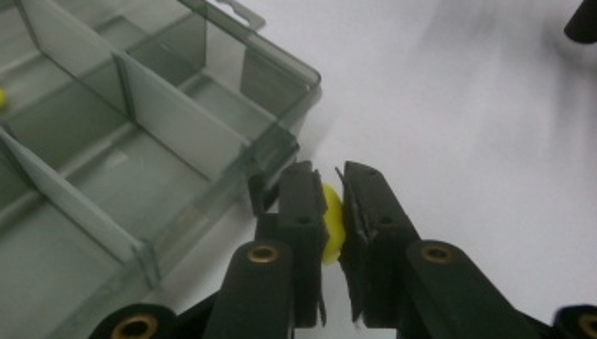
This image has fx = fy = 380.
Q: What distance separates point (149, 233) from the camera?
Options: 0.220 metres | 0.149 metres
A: 0.149 metres
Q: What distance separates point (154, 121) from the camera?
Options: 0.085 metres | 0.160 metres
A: 0.160 metres
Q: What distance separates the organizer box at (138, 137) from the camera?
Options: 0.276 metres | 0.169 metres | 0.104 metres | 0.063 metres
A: 0.169 metres
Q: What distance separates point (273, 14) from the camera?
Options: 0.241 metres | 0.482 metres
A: 0.241 metres
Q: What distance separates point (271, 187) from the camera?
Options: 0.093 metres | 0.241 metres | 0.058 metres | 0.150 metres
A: 0.150 metres
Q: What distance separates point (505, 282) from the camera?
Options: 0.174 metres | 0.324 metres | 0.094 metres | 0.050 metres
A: 0.174 metres
